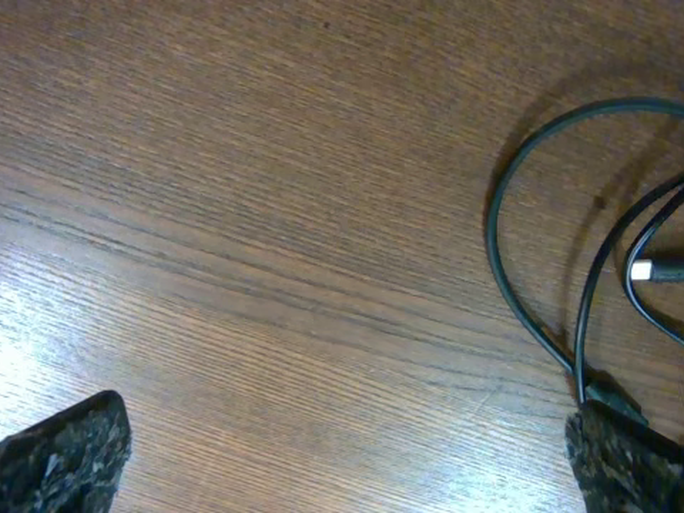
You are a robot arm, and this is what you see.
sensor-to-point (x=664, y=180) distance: 16.1 centimetres
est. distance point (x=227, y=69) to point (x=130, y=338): 11.2 centimetres
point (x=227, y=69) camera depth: 16.2 centimetres
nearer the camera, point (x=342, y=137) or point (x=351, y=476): Point (x=342, y=137)
